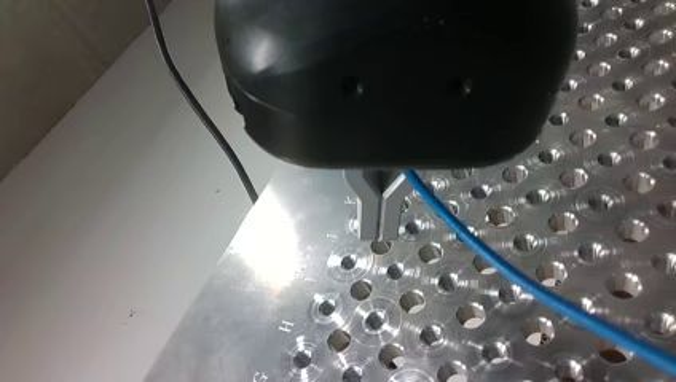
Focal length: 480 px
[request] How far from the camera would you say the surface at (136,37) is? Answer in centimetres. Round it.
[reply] Its depth is about 222 cm.
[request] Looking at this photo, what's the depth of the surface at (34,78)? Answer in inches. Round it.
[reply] That's 74 in.
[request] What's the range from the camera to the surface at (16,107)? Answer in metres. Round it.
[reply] Its depth is about 1.86 m.
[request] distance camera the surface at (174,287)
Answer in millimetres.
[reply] About 1186 mm.
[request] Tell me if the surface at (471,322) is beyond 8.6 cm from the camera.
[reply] Yes
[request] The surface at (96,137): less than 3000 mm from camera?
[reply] Yes
